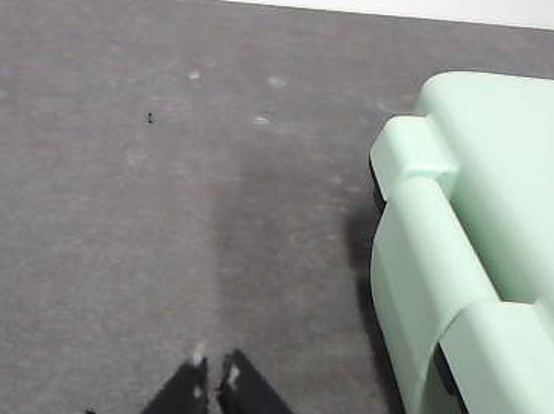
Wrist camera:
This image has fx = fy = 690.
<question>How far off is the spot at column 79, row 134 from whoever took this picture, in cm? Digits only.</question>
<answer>42.2</answer>
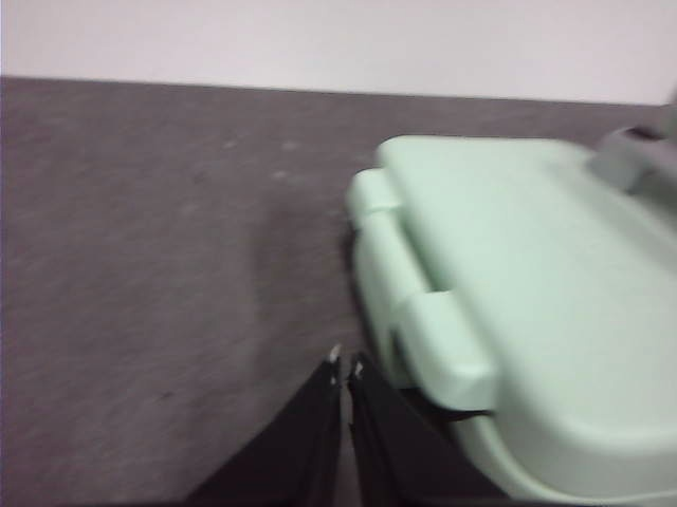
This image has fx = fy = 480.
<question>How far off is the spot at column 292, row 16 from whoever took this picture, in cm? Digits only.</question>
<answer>63.4</answer>
